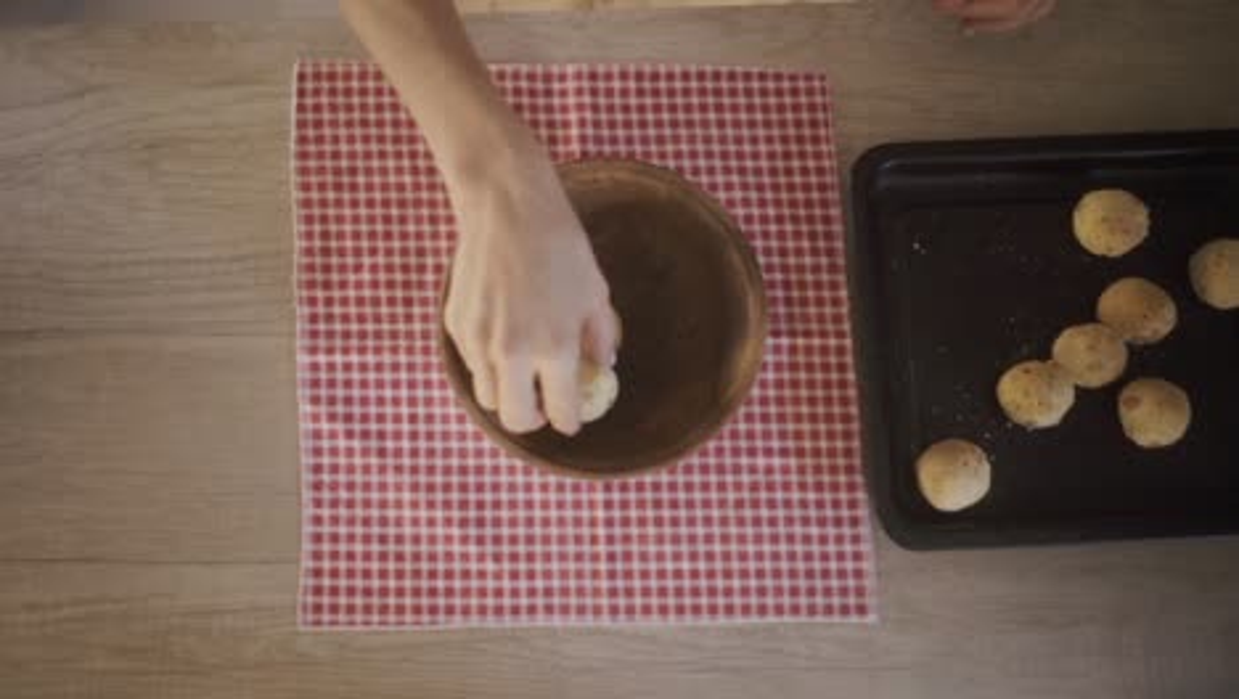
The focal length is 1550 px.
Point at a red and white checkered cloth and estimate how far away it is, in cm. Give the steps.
Pixel: (506, 512)
Endpoints: (300, 289), (856, 469)
Apparent size = √((856 - 300)² + (469 - 289)²) = 584 px
Real size ≈ 35.2 cm
Distance = focal length · real size / apparent size = 1550 · 35.2 / 584 = 93.4 cm
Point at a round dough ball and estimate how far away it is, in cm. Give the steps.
Pixel: (1155, 411)
Endpoints: (1121, 393), (1184, 430)
Apparent size = √((1184 - 1121)² + (430 - 393)²) = 73 px
Real size ≈ 4.3 cm
Distance = focal length · real size / apparent size = 1550 · 4.3 / 73 = 91.3 cm
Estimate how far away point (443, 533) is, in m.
0.925
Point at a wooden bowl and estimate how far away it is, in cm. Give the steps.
Pixel: (660, 324)
Endpoints: (612, 477), (689, 184)
Apparent size = √((689 - 612)² + (477 - 184)²) = 303 px
Real size ≈ 17.3 cm
Distance = focal length · real size / apparent size = 1550 · 17.3 / 303 = 88.5 cm
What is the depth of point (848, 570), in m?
0.922
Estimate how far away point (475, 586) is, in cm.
92.0
